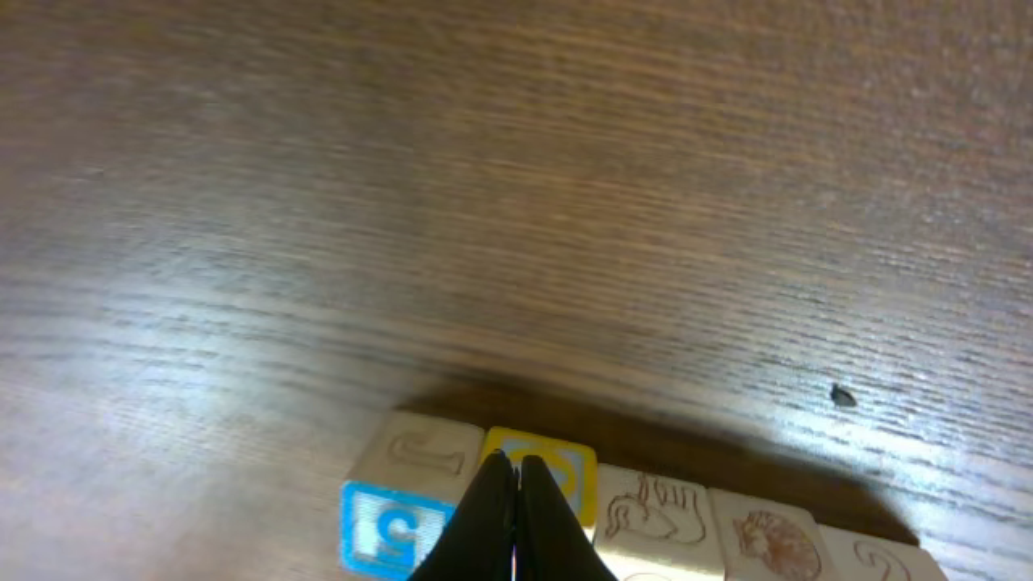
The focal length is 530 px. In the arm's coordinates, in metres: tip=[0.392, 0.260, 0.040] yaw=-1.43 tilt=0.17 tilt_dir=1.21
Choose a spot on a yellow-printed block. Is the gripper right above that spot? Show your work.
Yellow-printed block: pixel (568, 457)
Going straight down, the gripper lands at: (538, 361)
Offset right in the image ~ 0.010 m
Offset up in the image ~ -0.023 m
Image right, in the arm's axes = (cos(yaw), sin(yaw)) = (cos(-1.43), sin(-1.43)) = (0.140, -0.990)
Image up, in the arm's axes = (-sin(yaw), cos(yaw)) = (0.990, 0.140)
Move = offset right * image right + offset up * image up = 0.010 * (0.140, -0.990) + (-0.023) * (0.990, 0.140) = (-0.021, -0.013) m
Goal = tip + move = (0.392, 0.260) + (-0.021, -0.013) = (0.371, 0.247) m
Length of the move = sqrt((-0.021)**2 + (-0.013)**2) = 0.025 m
Lined up (within 0.02 m)? 0.025 >= 0.02, so no
